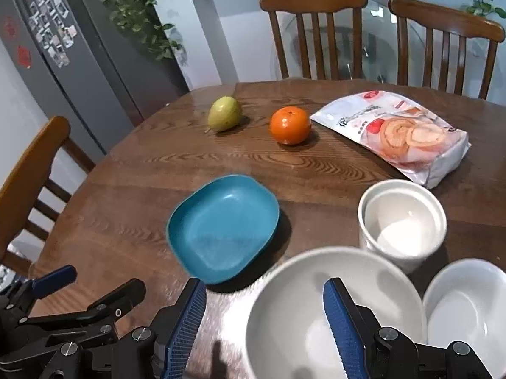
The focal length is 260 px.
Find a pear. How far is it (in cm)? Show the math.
Location: (224, 116)
Edge pixels: (207, 119), (241, 107)
Apparent span = sqrt((241 - 207)^2 + (119 - 107)^2) = 36 px
Actual span ≈ 6.0 cm
Distance = focal length * actual span / apparent span = 260 * 6.0 / 36 = 43.3 cm
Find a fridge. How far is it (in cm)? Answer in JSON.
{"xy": [85, 70], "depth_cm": 85.4}
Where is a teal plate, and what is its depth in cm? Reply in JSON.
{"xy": [224, 225], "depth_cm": 32.3}
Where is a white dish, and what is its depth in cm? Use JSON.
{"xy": [294, 364], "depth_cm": 20.3}
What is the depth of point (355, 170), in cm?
33.6
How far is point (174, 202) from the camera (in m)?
0.37
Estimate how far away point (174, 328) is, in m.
0.08
